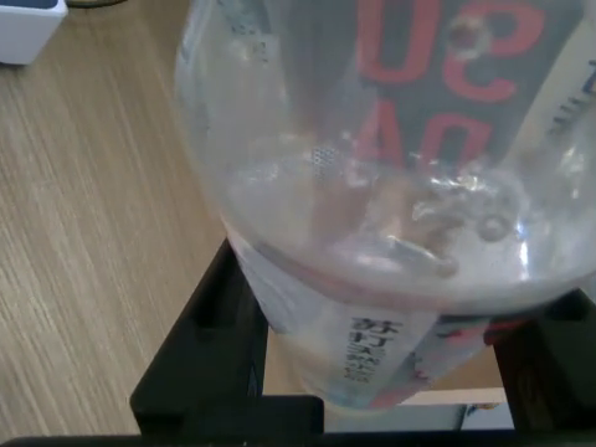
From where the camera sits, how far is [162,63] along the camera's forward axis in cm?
39.8

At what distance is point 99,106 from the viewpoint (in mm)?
332

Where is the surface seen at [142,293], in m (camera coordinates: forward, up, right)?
(0.320, -0.053, -0.118)

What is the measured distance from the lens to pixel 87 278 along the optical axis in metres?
0.291

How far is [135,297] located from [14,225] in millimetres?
92

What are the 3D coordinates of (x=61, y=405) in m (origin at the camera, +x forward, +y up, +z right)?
(0.261, -0.112, -0.145)

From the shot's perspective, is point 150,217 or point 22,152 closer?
point 22,152

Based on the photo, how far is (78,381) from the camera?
0.889 ft

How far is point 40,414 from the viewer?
0.825 feet

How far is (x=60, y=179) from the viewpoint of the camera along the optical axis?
29.4 cm

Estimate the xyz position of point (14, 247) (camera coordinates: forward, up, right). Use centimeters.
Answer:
(26.3, -1.5, -17.4)

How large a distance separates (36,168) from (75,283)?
81 millimetres

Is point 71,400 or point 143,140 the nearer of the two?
point 71,400

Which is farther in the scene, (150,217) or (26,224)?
(150,217)

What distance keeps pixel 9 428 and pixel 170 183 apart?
20.5 centimetres

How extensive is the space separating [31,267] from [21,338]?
0.141 feet

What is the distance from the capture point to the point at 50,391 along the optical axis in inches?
10.16

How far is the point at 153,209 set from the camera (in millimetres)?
346

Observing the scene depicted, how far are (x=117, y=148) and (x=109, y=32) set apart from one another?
0.106 metres

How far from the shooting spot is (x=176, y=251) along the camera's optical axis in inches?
13.96

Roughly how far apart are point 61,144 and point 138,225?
78 millimetres
